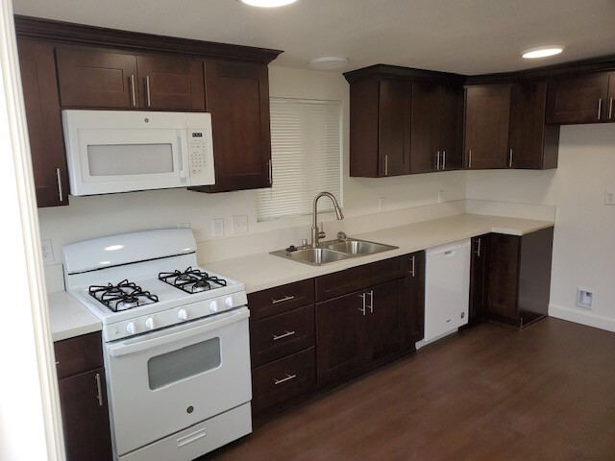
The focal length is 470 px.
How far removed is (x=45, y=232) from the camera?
2.39m

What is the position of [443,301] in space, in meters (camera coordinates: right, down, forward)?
(1.05, 0.54, 3.62)

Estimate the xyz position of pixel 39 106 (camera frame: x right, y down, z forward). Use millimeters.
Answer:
(-1176, -547, 2064)

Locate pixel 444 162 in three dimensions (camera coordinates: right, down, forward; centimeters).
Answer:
(117, -58, 402)

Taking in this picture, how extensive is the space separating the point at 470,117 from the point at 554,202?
1.04 m

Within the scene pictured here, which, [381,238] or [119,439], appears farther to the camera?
[381,238]

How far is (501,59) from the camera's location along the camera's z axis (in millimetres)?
3314

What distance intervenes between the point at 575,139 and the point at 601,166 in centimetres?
30

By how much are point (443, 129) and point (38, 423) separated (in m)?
3.74

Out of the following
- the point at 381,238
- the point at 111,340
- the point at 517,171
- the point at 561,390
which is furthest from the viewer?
the point at 517,171

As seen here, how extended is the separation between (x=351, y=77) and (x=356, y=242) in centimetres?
126

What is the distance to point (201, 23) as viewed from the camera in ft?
7.14

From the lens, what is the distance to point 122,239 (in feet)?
8.41

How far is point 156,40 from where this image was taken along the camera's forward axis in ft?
7.68

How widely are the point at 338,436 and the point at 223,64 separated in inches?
84.2

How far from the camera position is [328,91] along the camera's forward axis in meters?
3.53

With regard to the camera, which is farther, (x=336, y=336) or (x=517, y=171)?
(x=517, y=171)

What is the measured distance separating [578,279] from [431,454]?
247cm

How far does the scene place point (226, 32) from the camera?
2340 millimetres

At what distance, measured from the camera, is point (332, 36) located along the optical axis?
250cm

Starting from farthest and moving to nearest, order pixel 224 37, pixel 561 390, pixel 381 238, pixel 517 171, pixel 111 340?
pixel 517 171
pixel 381 238
pixel 561 390
pixel 224 37
pixel 111 340

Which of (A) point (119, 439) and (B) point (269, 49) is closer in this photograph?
(A) point (119, 439)

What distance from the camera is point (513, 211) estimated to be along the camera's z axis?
14.4ft
